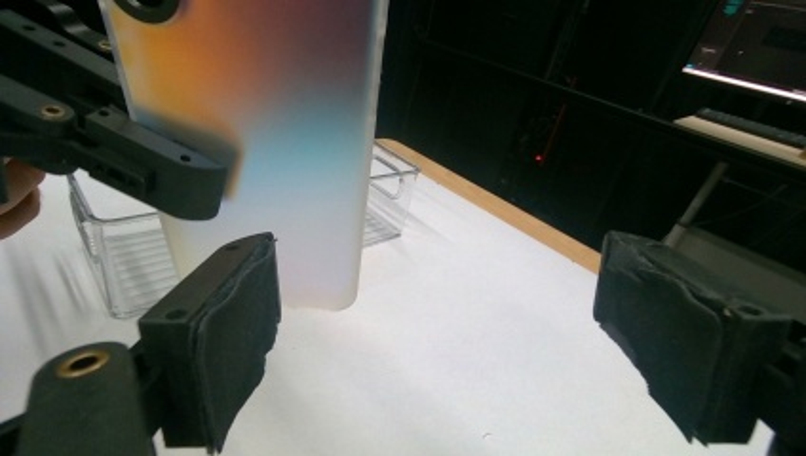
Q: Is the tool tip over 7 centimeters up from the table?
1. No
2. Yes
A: 2
